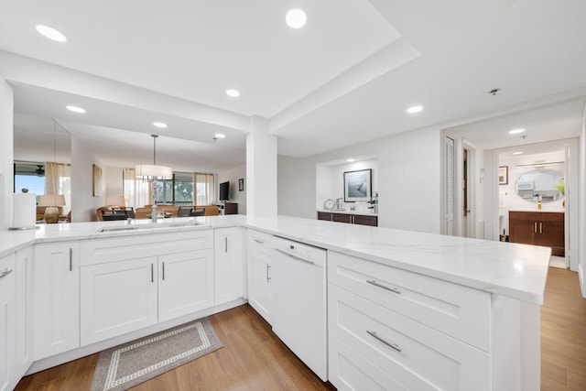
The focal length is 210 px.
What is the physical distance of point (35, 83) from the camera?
5.37ft

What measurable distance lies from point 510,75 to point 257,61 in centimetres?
189

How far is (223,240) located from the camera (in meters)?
2.11

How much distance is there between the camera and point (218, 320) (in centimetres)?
196

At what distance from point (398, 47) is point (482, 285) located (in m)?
1.49

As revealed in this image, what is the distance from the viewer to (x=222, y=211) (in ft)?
28.6

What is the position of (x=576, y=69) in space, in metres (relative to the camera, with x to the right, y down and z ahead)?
(2.00, -0.89, 1.49)

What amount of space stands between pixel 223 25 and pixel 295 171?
4.18 meters

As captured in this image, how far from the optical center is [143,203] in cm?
845

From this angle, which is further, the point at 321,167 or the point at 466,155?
the point at 321,167

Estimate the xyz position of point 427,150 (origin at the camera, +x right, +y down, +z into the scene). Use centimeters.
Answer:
(182, -61, 286)

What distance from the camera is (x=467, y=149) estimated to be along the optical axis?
372 cm

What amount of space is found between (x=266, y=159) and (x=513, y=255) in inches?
97.6

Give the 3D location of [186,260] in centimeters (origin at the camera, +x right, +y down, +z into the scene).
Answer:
(-95, 58, 189)

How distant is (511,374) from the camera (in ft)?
2.62

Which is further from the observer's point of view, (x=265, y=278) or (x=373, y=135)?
(x=373, y=135)

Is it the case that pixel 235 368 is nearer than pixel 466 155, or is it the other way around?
pixel 235 368

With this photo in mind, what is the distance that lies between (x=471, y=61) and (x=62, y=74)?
307 centimetres

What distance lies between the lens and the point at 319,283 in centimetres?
125

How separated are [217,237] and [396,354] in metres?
1.69

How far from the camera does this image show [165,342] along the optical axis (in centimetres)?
167

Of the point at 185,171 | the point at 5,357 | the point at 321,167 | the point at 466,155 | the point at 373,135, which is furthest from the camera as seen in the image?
the point at 185,171

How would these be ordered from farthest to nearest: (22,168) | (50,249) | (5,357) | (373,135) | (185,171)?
(185,171)
(373,135)
(22,168)
(50,249)
(5,357)
